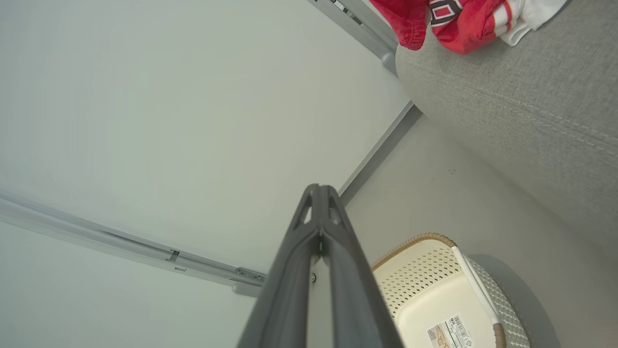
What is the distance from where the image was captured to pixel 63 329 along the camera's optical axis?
57.8 centimetres

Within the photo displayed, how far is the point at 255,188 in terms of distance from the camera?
0.860 m

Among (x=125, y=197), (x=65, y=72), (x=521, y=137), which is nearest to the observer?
(x=521, y=137)

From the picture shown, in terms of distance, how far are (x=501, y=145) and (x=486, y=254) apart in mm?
327

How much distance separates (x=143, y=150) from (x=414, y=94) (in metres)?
0.759

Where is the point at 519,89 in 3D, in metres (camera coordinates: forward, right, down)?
(0.200, 0.177, -0.071)

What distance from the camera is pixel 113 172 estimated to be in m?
0.766

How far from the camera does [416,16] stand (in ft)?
0.846

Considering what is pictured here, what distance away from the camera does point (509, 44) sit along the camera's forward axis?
8.27 inches

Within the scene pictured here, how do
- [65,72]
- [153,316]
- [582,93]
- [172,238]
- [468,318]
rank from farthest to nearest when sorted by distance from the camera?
[172,238] → [153,316] → [65,72] → [468,318] → [582,93]

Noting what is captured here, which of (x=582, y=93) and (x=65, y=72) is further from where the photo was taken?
(x=65, y=72)

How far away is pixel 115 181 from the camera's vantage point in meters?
0.785

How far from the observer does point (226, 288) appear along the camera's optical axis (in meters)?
0.908

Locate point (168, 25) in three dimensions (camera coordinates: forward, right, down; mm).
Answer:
(597, -345, -366)

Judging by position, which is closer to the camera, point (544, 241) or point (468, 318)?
point (544, 241)

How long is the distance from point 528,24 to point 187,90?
2.346ft

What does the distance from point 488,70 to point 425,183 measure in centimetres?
47.5

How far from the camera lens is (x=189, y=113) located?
2.329ft

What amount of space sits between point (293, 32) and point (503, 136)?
57.2cm

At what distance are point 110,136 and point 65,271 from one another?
0.398 meters

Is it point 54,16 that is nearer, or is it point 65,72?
point 54,16

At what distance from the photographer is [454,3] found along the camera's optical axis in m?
0.226

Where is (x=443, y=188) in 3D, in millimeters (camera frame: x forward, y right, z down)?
(613, 334, 38)
